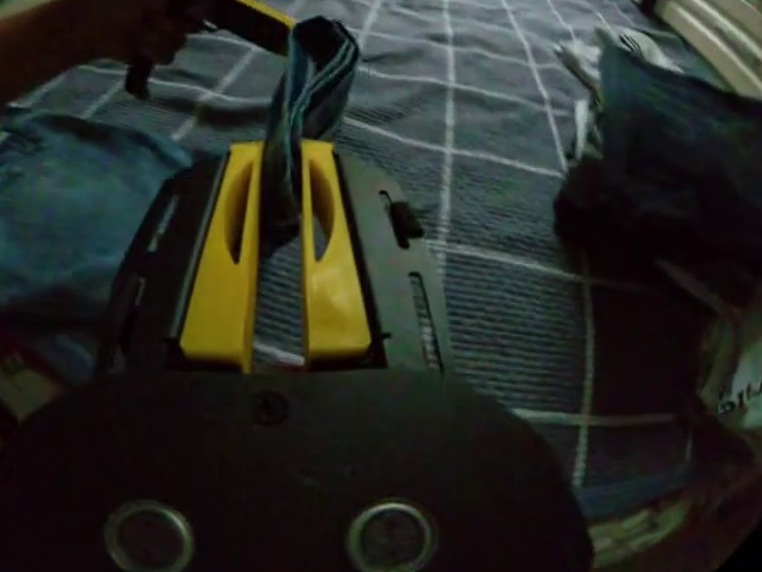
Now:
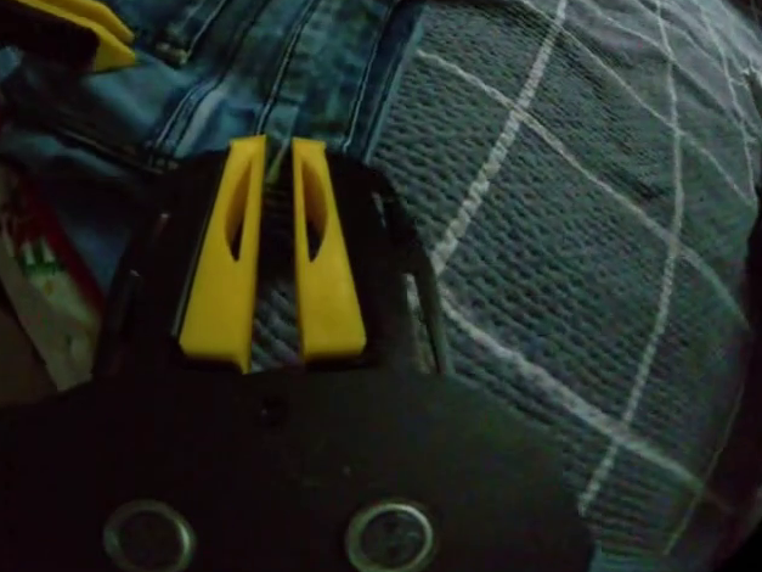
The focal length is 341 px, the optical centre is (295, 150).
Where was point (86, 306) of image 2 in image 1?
[38, 389]
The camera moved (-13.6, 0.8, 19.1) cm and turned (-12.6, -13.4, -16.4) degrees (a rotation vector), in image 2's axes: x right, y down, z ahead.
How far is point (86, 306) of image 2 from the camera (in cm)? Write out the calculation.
Same point in image 1: (38, 389)
Lens distortion: too large to triangulate
Depth by eye ≈ 22.4 cm
